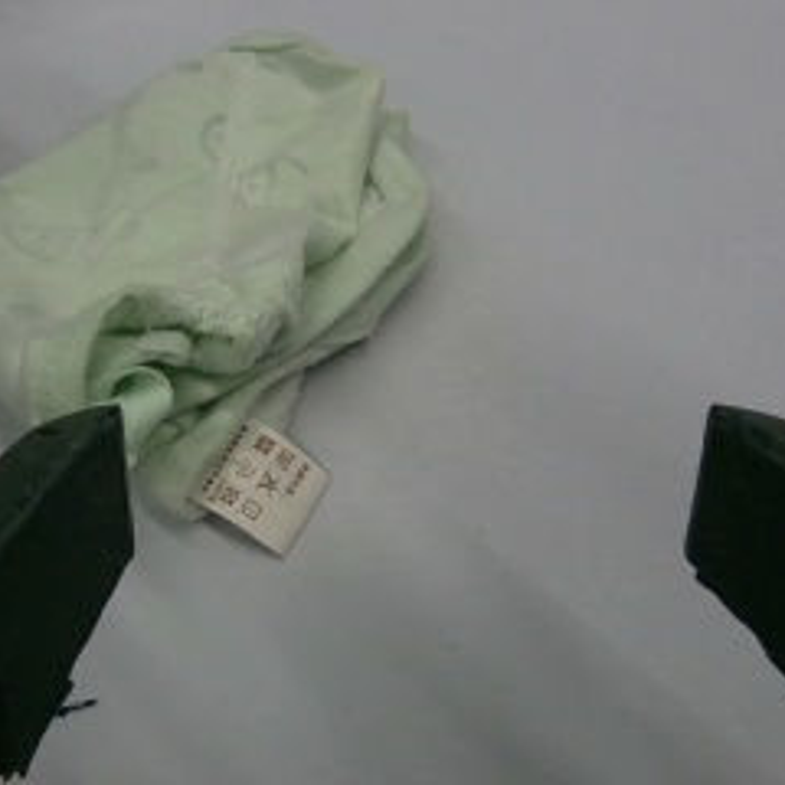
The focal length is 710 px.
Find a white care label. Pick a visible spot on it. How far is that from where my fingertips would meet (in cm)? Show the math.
Where the fingertips would meet: pixel (401, 433), depth ≈ 11.2 cm
White care label: pixel (260, 485), depth ≈ 13.7 cm
Ahead = object depth - fingertip depth = 13.7 - 11.2 = 2.5 cm
Right of the fingertips ≈ -2.5 cm
Down from the fingertips ≈ 1.2 cm
Total distance = √(ahead² + right² + down²) = √(2.5² + (-2.5)² + 1.2²) = 3.7 cm
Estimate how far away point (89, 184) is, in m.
0.18
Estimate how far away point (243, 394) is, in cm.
14.0
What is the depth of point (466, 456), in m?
0.15
